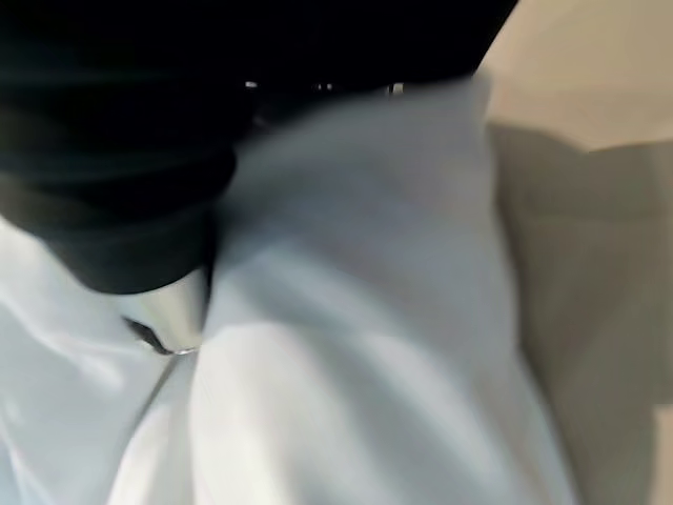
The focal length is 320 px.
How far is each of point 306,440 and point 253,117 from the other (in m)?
0.07

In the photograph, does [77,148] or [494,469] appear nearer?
[77,148]

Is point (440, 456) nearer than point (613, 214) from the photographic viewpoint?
Yes

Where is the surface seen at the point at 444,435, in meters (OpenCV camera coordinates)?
(0.028, 0.041, 0.076)

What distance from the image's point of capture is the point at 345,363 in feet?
0.25

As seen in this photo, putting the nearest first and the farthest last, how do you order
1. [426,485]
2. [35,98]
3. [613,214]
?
[35,98]
[426,485]
[613,214]

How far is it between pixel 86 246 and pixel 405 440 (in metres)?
0.08

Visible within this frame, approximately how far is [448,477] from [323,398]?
0.03 meters

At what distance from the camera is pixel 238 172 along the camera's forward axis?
7.7 cm

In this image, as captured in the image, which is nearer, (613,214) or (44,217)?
(44,217)

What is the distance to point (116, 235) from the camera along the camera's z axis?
0.06m

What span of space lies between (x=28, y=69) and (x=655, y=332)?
0.21m

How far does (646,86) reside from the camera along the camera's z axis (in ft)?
0.47

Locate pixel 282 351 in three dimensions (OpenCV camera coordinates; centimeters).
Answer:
(-1.1, 2.1, 7.6)

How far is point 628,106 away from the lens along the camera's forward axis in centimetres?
14.7

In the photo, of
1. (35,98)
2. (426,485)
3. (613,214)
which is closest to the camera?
(35,98)

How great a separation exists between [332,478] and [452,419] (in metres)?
0.03

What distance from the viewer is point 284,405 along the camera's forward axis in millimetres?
75

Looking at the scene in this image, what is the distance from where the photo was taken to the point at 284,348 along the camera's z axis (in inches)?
2.98

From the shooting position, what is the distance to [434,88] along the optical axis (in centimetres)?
9.1

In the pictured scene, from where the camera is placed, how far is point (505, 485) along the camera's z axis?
0.08 m

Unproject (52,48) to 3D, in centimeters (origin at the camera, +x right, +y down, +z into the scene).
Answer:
(-3.6, -2.8, 4.1)
